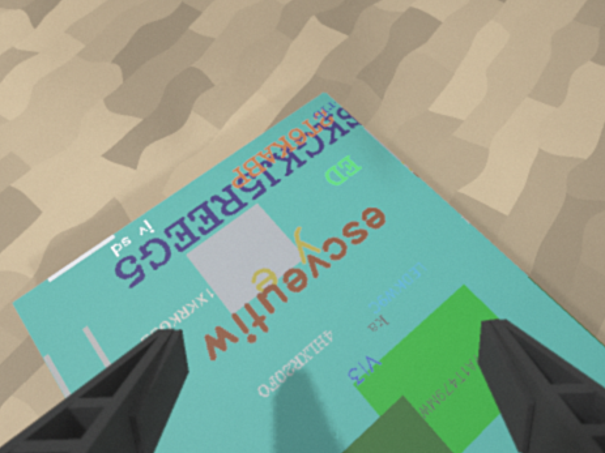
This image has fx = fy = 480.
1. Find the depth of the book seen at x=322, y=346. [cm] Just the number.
14.3
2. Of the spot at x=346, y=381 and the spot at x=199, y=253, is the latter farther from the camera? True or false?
True
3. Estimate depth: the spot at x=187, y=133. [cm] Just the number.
19.5
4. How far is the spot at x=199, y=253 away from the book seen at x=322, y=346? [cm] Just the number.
5.0
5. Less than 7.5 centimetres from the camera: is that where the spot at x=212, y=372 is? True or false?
False
